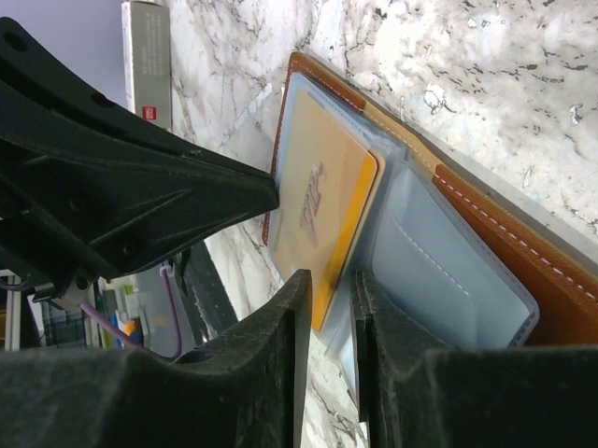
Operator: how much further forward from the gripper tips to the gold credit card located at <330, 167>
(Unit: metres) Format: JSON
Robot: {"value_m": 0.027}
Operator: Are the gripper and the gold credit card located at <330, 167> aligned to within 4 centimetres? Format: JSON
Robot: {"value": true}
